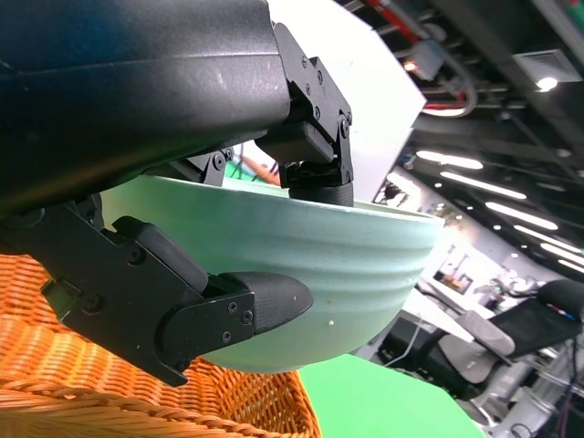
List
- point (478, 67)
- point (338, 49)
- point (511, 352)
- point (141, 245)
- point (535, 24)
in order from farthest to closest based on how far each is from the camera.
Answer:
point (478, 67), point (535, 24), point (338, 49), point (511, 352), point (141, 245)

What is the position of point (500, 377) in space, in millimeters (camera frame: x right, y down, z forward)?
(902, 701, 1577)

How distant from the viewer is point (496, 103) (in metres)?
3.485

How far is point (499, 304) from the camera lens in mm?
2044

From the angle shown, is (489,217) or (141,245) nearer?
(141,245)

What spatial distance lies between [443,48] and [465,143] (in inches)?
59.31

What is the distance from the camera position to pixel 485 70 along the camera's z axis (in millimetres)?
3221

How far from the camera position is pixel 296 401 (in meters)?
0.289

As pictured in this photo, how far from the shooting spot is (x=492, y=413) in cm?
244.3

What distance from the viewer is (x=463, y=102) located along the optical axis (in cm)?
387.5

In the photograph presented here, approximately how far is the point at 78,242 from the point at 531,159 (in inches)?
198.16

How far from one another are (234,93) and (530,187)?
220.27 inches

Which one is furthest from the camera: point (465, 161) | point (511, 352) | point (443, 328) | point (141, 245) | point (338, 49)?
point (465, 161)

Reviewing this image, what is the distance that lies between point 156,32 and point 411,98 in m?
2.300

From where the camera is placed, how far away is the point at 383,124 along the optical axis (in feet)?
4.407

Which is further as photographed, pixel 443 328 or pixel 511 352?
pixel 511 352

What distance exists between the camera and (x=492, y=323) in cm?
183.1

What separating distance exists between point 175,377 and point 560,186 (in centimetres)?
549.5

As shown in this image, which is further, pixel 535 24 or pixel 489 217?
pixel 489 217

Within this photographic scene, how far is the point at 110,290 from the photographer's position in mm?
69

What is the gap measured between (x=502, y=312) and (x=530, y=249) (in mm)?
3855

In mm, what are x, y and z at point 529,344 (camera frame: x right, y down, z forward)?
(1050, 565, 1605)

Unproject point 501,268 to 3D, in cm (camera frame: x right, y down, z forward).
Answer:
(291.7, 70.3, 510.1)
